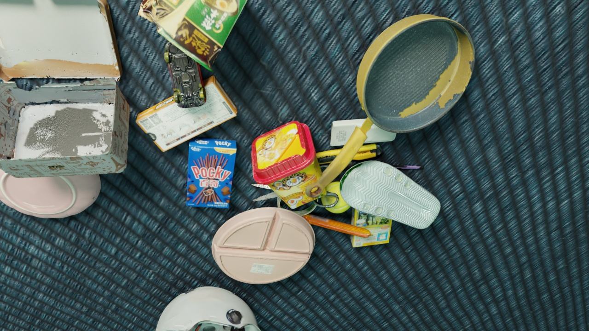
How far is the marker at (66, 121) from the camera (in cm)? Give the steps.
Opposite edges: (36, 121), (111, 126)
True size across the line of sight ~ 12.3 cm
Size in the image = sqrt((111 - 36)**2 + (126 - 121)**2) = 75 px
Focal length ~ 420 px
Distance from the camera = focal length * true size / size in the image = 420 * 12.3 / 75 = 68.9 cm
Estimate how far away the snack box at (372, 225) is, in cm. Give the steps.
Opposite edges: (351, 224), (391, 224)
True size across the line of sight ~ 9.1 cm
Size in the image = 391 - 351 = 40 px
Distance from the camera = focal length * true size / size in the image = 420 * 9.1 / 40 = 95.5 cm
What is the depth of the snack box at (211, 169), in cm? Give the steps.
Opposite edges: (211, 139), (211, 207)
True size across the line of sight ~ 13.1 cm
Size in the image = 207 - 139 = 68 px
Distance from the camera = focal length * true size / size in the image = 420 * 13.1 / 68 = 80.9 cm
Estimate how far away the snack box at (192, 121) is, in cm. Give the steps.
Opposite edges: (146, 133), (226, 93)
True size across the line of sight ~ 15.2 cm
Size in the image = sqrt((226 - 146)**2 + (133 - 93)**2) = 89 px
Distance from the camera = focal length * true size / size in the image = 420 * 15.2 / 89 = 71.7 cm
